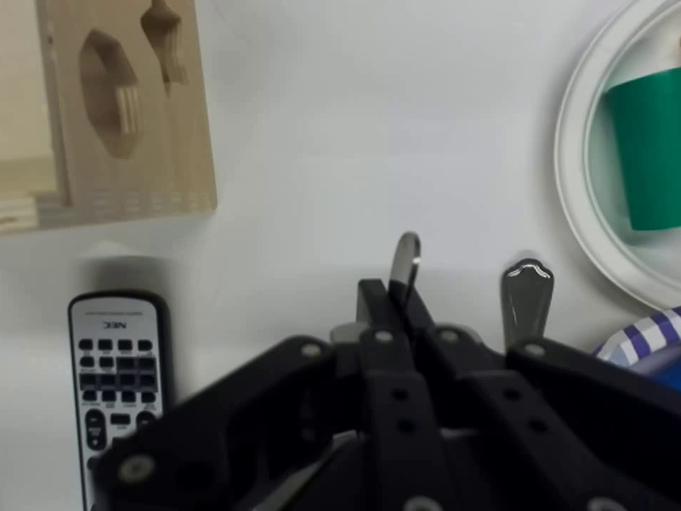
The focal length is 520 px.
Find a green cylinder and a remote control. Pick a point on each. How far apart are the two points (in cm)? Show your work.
Green cylinder: pixel (652, 103), depth ≈ 20.4 cm
Remote control: pixel (120, 318), depth ≈ 24.9 cm
Difference across the image ≈ 24.0 cm
Depth difference = 24.9 − 20.4 = 4.5 cm
Straight-line distance = √(difference across the image² + depth difference²) = √(24.0² + 4.5²) = 24.4 cm
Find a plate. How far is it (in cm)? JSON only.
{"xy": [672, 267], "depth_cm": 22.9}
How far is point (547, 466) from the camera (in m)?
0.077
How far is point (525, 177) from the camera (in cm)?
23.7
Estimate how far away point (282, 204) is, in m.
0.256
